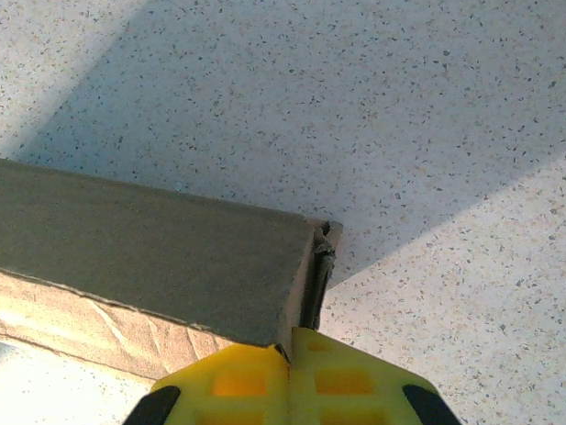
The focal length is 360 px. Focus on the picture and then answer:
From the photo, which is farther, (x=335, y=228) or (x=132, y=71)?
(x=132, y=71)

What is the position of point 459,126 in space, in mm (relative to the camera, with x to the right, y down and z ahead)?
(122, -60, 247)

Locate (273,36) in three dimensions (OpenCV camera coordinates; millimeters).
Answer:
(-7, -134, 273)

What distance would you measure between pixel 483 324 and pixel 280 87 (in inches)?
8.71

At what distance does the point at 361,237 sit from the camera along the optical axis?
0.842 feet

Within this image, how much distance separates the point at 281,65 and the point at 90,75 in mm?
163

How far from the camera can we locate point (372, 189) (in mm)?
256

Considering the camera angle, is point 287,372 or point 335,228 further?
point 335,228

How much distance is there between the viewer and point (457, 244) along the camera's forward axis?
9.65 inches

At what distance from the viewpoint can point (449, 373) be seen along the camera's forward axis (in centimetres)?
24.3

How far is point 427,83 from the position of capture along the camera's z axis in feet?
0.826

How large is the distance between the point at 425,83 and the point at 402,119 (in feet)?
0.097

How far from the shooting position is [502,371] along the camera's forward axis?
9.35 inches

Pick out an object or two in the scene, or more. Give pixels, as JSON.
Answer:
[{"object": "box", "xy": [147, 256]}]

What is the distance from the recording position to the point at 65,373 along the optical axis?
295 mm

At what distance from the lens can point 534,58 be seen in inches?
9.44

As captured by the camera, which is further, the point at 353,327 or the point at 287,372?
the point at 353,327

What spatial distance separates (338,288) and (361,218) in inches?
2.09
